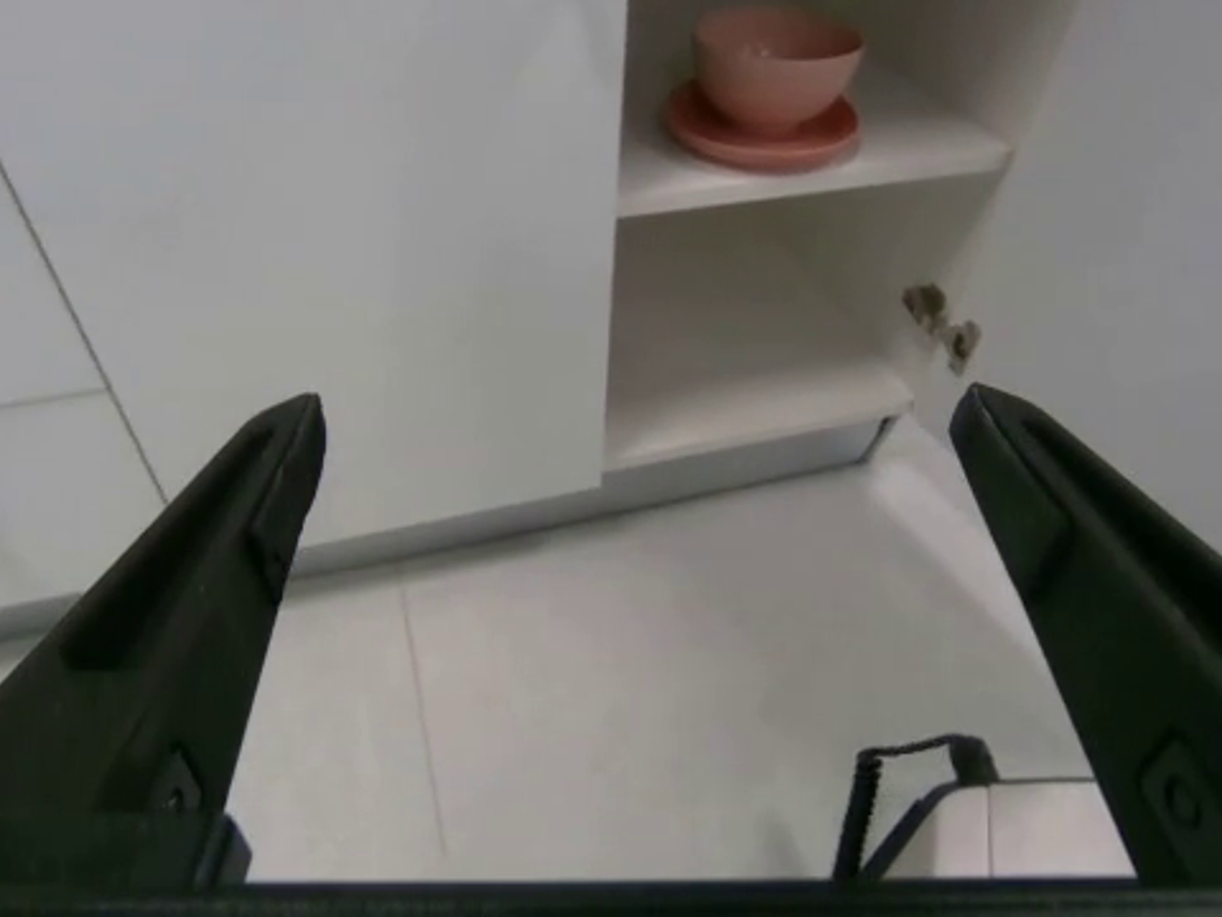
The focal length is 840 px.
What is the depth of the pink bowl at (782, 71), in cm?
67.8
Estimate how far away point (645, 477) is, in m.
0.919
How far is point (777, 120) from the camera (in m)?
0.701
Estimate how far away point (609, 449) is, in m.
0.853
